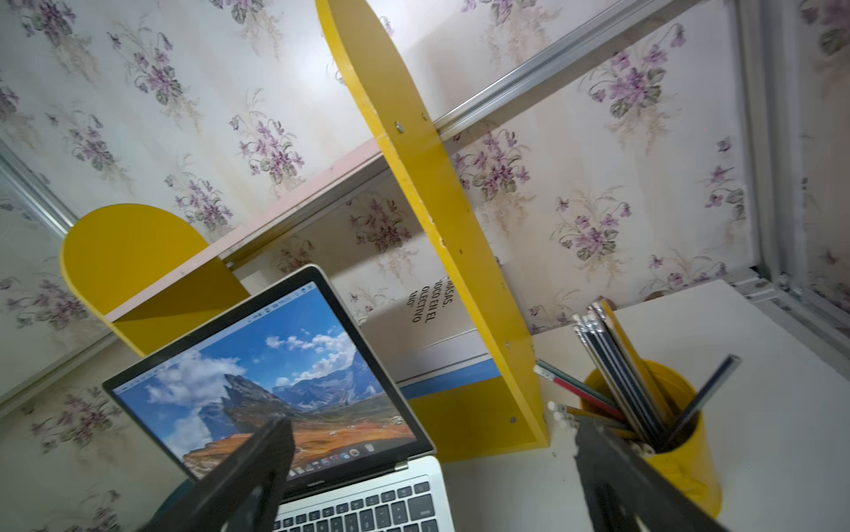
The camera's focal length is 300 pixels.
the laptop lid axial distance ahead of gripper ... 144 millimeters
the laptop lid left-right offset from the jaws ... left 136 millimeters
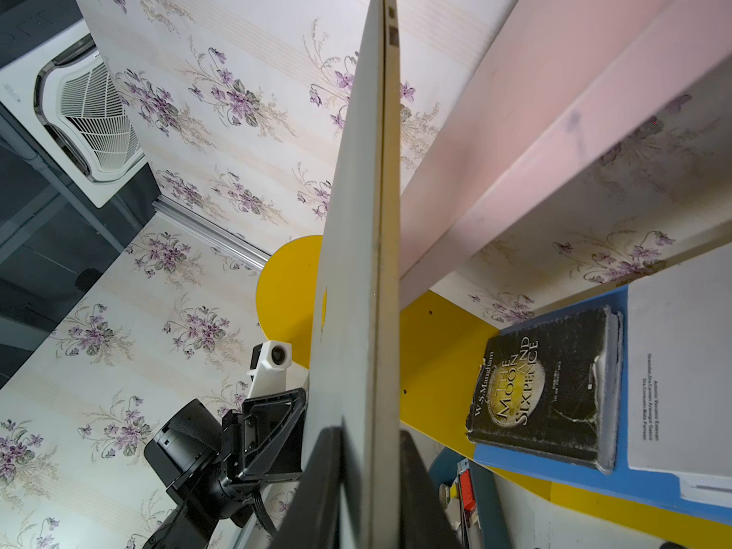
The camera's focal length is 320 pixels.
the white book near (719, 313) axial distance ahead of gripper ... 122 millimeters
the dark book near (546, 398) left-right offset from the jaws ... right 211 millimeters
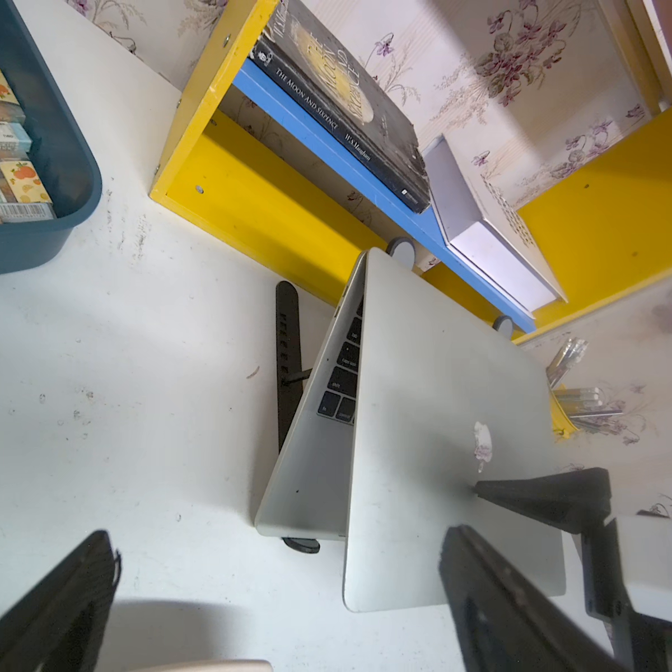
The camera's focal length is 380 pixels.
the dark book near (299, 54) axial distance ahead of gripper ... 316 millimeters
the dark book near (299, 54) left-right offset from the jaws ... right 13 millimeters
